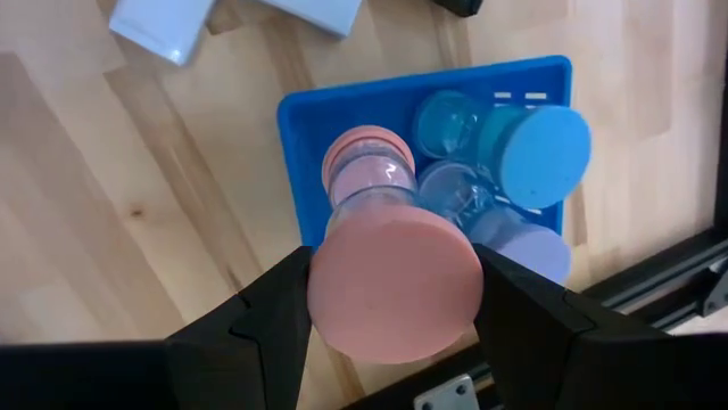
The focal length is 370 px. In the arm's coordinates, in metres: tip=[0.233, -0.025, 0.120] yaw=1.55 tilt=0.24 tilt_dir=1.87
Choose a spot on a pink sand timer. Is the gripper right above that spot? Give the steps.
Pink sand timer: at (390, 256)
Going straight down, the gripper lands at: (397, 264)
Error right in the image ≈ -0.008 m
Error up in the image ≈ 0.012 m
Image right, in the arm's axes = (cos(yaw), sin(yaw)) = (cos(1.55), sin(1.55)) = (0.021, 1.000)
Image up, in the arm's axes = (-sin(yaw), cos(yaw)) = (-1.000, 0.021)
Move = error right * image right + error up * image up = -0.008 * (0.021, 1.000) + 0.012 * (-1.000, 0.021) = (-0.012, -0.008) m
New position = tip + move = (0.233, -0.025) + (-0.012, -0.008) = (0.221, -0.033) m
Distance to move = sqrt((-0.012)^2 + (-0.008)^2) = 0.014 m
Lined up (within 0.02 m)? 0.014 < 0.02, so yes
